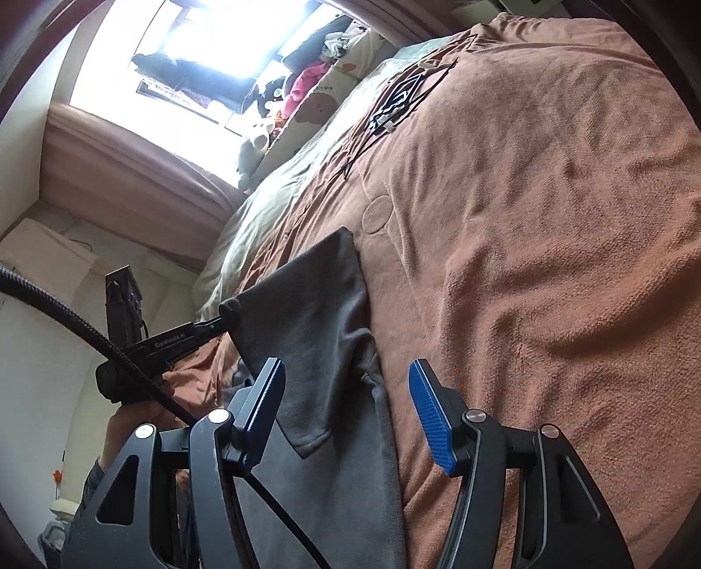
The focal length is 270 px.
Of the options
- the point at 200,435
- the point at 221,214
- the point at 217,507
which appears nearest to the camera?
the point at 217,507

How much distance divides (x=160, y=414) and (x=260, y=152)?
129.5 cm

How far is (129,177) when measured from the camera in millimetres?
1110

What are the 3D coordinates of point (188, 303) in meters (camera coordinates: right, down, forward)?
(-1.014, 0.068, 1.533)

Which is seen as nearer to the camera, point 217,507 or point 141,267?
point 217,507

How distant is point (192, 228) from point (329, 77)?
1074 millimetres

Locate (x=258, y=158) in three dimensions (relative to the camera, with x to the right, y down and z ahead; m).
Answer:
(-0.444, -0.653, 1.177)

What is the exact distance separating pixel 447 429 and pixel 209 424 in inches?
2.90

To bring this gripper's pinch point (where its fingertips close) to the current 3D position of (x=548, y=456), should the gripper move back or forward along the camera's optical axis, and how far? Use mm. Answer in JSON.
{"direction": "back", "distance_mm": 76}

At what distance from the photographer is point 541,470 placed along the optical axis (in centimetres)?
5.0

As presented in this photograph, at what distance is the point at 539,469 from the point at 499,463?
0.050 feet

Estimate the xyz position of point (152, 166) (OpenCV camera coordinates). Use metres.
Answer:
(-1.076, -0.694, 1.106)

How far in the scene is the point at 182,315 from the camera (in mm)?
1465

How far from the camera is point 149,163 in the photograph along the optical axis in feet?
3.57

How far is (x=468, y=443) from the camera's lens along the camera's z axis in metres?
0.07

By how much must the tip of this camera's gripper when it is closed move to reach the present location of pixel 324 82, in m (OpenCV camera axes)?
(-0.105, -0.893, 0.755)

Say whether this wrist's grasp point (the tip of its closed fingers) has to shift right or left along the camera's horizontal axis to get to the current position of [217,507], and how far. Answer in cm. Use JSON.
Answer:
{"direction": "left", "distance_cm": 3.0}

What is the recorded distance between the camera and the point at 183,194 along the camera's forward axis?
1249 mm

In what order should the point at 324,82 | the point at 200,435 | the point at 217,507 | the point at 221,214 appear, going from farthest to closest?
the point at 221,214 → the point at 324,82 → the point at 200,435 → the point at 217,507

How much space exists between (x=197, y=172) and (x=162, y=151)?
0.26 meters

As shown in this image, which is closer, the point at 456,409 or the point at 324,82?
the point at 456,409

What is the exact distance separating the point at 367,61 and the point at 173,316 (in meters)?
1.68

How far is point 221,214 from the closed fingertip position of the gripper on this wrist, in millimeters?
1464

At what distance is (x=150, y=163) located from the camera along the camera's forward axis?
1.09 meters

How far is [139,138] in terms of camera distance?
39.52 inches

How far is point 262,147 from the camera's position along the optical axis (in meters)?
1.15

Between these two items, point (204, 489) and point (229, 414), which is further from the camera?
point (229, 414)
